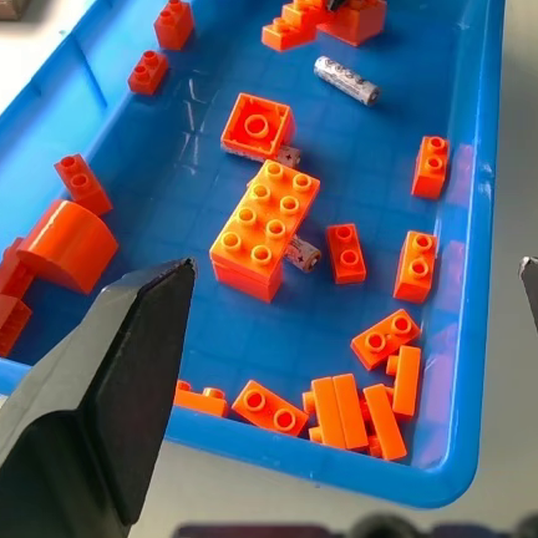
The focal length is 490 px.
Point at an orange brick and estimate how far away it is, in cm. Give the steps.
Location: (396, 330)
Edges: (357, 357), (412, 320)
Apparent size = sqrt((412 - 357)**2 + (357 - 320)**2) = 66 px
Actual size ~ 3.0 cm
Distance from the camera = focal length * actual size / apparent size = 490 * 3.0 / 66 = 22.3 cm
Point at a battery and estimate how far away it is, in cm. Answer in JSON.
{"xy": [329, 69], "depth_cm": 30.7}
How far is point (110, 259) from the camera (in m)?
0.239
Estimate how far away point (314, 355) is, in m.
0.223
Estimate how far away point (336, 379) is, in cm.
20.3
